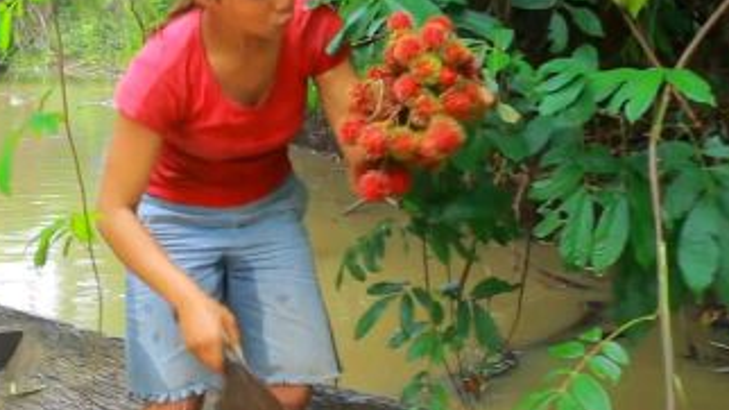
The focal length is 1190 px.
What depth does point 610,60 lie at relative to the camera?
263 cm

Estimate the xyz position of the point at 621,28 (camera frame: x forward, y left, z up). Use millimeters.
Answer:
(2649, -574, 394)

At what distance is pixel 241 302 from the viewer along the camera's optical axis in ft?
7.80

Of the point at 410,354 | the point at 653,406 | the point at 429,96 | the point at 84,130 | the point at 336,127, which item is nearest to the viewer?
the point at 429,96

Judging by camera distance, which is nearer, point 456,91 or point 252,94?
point 456,91

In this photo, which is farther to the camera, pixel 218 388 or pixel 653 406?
pixel 653 406

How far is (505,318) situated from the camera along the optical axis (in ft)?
14.5

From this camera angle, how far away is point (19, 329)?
3775 millimetres

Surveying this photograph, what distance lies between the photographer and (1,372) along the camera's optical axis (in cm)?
377

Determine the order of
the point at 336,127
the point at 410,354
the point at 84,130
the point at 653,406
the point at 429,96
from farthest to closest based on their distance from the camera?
the point at 84,130, the point at 653,406, the point at 410,354, the point at 336,127, the point at 429,96

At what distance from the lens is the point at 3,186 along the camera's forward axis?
7.87 ft

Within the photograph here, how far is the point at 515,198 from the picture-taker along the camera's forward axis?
248cm

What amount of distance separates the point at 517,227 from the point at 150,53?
2.80ft

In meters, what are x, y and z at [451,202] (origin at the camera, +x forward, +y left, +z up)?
(2.33, -0.17, 0.00)

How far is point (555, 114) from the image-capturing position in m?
1.95

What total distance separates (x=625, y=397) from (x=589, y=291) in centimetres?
106

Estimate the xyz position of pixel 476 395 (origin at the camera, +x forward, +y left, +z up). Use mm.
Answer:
(3514, -328, -556)

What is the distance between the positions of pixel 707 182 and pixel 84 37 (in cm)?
1120

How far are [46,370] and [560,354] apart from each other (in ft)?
7.43

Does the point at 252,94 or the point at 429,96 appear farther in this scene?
the point at 252,94

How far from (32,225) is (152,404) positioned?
166 inches

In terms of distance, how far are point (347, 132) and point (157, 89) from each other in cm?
41

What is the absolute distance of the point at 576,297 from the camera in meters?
4.50
